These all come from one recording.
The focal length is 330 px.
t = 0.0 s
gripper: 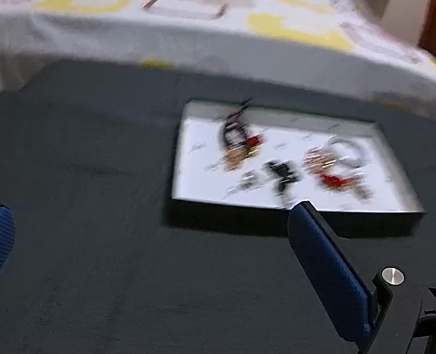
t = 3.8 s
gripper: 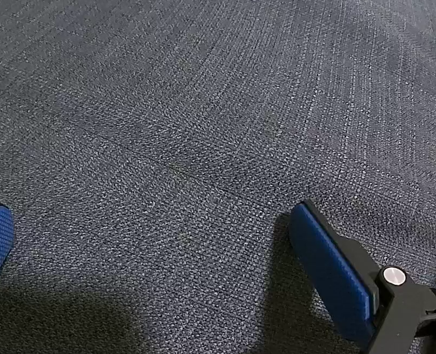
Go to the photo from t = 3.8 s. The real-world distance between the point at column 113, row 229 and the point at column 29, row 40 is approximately 0.11 m.
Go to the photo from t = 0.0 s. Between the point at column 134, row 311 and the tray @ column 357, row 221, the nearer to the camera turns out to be the point at column 134, row 311.
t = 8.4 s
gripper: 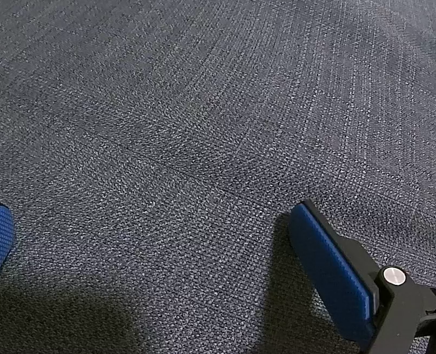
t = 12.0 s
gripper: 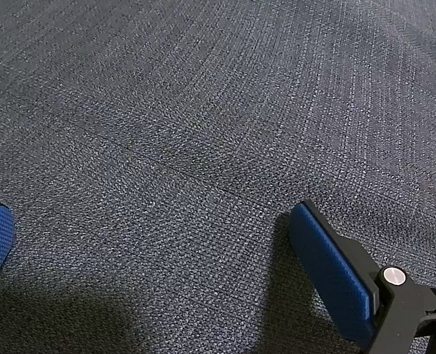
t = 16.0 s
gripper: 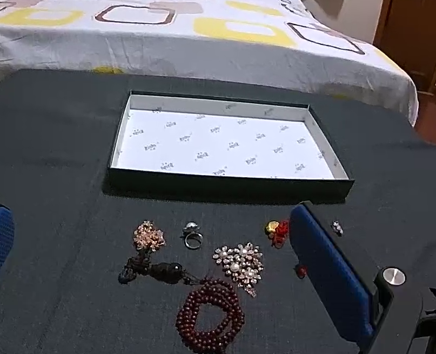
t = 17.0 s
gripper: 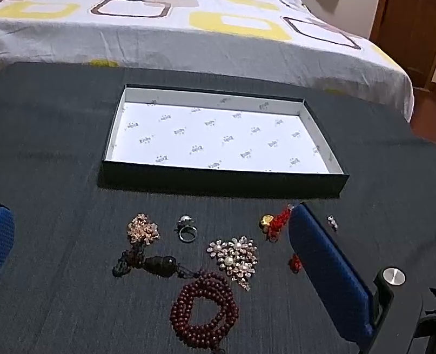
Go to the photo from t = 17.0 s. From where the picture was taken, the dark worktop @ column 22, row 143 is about 0.41 m away.
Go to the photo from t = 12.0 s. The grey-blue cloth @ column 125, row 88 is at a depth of 0.13 m.
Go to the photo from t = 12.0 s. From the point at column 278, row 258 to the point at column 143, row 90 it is 0.09 m.
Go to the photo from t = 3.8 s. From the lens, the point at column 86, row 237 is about 0.10 m away.
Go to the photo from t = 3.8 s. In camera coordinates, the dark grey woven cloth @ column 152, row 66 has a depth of 0.14 m.
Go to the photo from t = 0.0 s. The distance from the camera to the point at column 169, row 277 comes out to 0.31 m.
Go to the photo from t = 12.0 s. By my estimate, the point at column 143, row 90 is 0.13 m from the camera.
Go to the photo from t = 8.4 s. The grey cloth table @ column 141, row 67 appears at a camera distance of 0.14 m.
